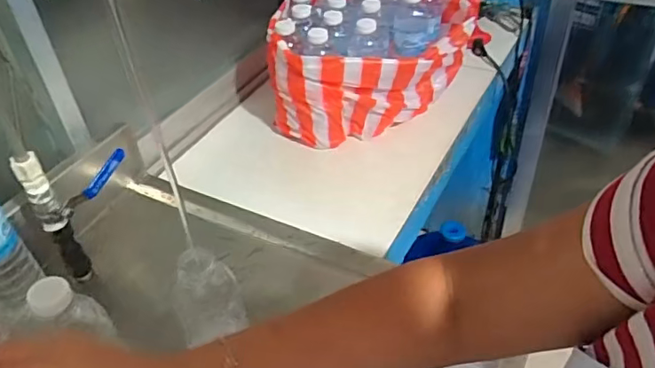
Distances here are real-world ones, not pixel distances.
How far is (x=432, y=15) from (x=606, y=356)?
0.796 metres

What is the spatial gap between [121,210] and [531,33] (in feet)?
3.347

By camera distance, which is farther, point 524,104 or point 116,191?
point 524,104

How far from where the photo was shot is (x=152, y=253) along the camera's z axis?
782mm

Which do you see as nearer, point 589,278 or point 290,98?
point 589,278

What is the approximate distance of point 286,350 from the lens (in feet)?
1.243

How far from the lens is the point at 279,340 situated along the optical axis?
38.2 cm

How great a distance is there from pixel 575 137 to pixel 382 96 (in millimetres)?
1596

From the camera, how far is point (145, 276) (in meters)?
0.753

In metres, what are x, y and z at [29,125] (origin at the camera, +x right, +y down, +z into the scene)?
(-0.416, -0.082, 0.745)

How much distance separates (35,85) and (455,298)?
609 millimetres

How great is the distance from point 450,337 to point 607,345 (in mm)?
120

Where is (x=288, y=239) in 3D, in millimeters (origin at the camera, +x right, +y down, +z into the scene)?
(-54, 75, 726)

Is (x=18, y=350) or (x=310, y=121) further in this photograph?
(x=310, y=121)

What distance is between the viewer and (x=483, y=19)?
1.241 meters

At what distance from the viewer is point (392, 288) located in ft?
1.317

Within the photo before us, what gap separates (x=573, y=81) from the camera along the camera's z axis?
6.678 feet

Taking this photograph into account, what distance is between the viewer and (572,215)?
1.128 ft

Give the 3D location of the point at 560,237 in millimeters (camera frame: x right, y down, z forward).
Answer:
(146, 33, 340)

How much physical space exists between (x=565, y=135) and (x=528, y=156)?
24.32 inches

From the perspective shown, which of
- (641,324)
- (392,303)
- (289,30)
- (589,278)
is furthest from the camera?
(289,30)

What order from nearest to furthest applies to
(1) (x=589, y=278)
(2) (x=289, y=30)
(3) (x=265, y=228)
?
(1) (x=589, y=278) < (3) (x=265, y=228) < (2) (x=289, y=30)

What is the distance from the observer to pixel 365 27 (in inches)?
33.25
